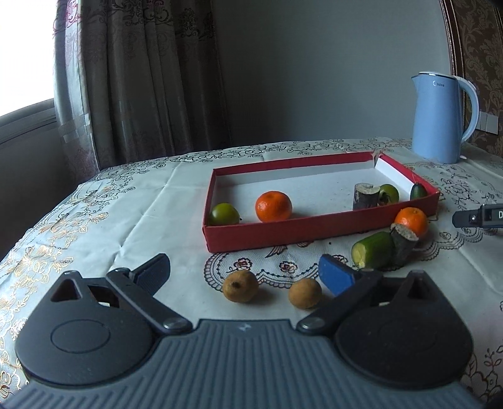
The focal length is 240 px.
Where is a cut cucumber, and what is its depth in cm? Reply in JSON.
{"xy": [373, 250], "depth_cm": 18.2}
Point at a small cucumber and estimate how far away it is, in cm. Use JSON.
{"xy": [418, 191], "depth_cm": 25.2}
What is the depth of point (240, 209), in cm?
32.7
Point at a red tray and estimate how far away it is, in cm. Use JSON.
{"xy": [314, 225], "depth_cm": 23.6}
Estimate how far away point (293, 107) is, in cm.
113.2
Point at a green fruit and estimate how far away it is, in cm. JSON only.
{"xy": [224, 214], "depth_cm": 26.5}
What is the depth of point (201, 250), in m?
0.253
